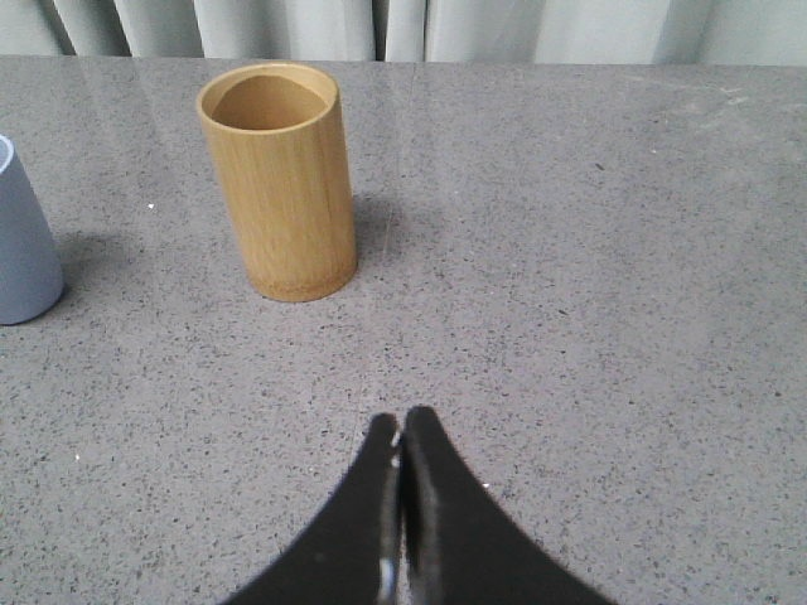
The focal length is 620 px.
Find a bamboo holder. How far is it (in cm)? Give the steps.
Pixel: (270, 116)
Edges: (257, 64), (326, 293)
Size in pixels = sqrt((326 - 257)^2 + (293 - 64)^2) = 239 px
True size ≈ 14.8 cm
Distance = focal length * true size / size in pixels = 620 * 14.8 / 239 = 38.4 cm
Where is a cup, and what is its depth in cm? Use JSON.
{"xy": [32, 284], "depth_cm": 39.0}
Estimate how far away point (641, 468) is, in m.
0.322
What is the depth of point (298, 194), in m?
0.351
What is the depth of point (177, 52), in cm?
71.0
